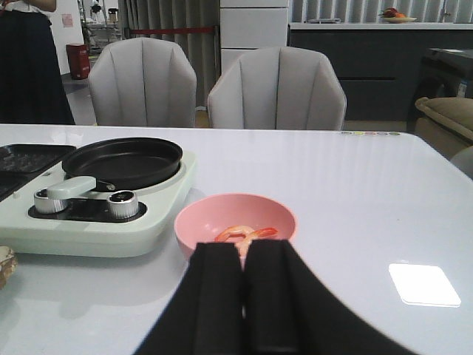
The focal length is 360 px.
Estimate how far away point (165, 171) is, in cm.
48.2
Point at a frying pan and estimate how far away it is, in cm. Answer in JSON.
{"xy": [134, 163], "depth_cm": 55.8}
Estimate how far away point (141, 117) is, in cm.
181.2
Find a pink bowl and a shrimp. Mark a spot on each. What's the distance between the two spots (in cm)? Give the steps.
Pink bowl: pixel (205, 217), depth ≈ 43.5 cm
Shrimp: pixel (237, 231), depth ≈ 44.3 cm
Gap in the image plane ≈ 4.2 cm
Depth gap = 44.3 − 43.5 = 0.8 cm
Straight-line distance = √(gap in the image plane² + depth gap²) = √(4.2² + 0.8²) = 4.3 cm
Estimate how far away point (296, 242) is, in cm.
46.3
